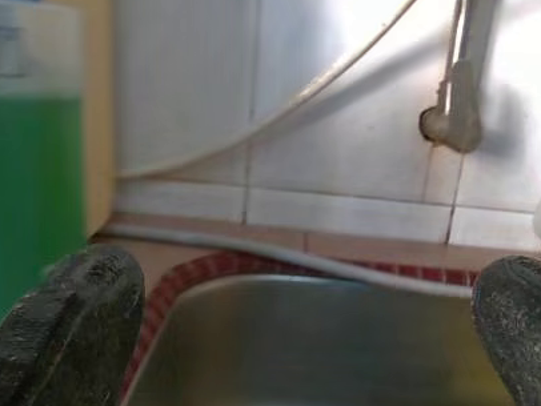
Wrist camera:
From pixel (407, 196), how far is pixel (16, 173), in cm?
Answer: 35 cm
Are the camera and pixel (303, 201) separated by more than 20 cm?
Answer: Yep
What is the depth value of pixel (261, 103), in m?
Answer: 0.47 m
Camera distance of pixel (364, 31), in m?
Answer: 0.45 m
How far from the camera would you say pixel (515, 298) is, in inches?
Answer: 4 in
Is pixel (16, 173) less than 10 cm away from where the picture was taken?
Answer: Nope
